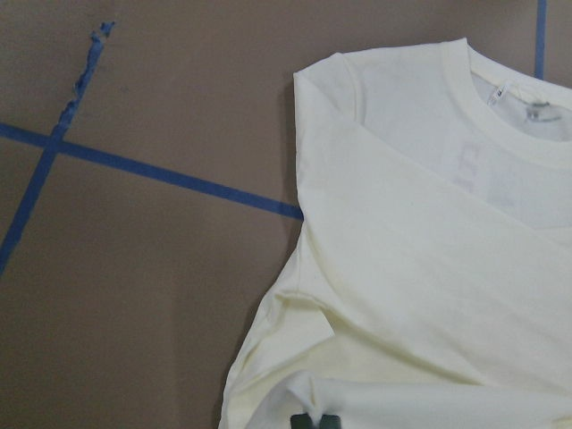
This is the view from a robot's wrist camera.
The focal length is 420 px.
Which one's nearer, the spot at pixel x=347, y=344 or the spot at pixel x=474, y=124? The spot at pixel x=347, y=344.
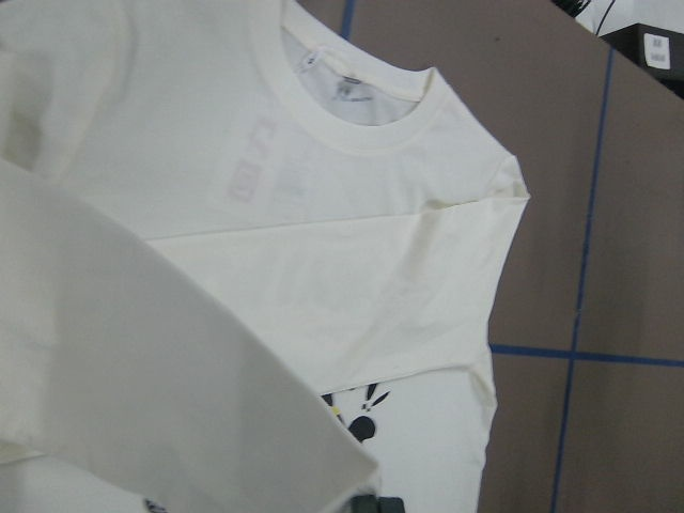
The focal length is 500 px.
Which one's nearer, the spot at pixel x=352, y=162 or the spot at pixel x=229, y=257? The spot at pixel x=229, y=257.
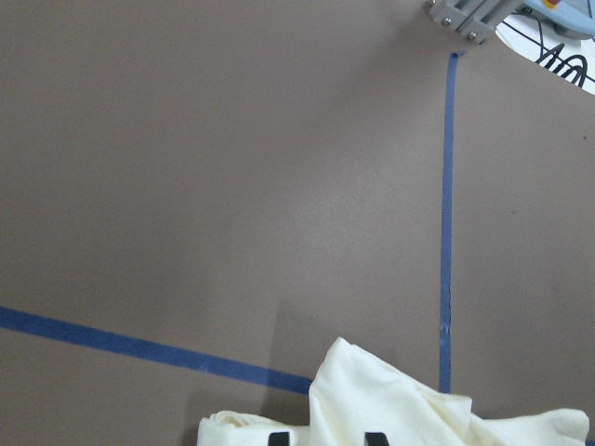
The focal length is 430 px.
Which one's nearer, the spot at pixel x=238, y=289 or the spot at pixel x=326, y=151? The spot at pixel x=238, y=289.
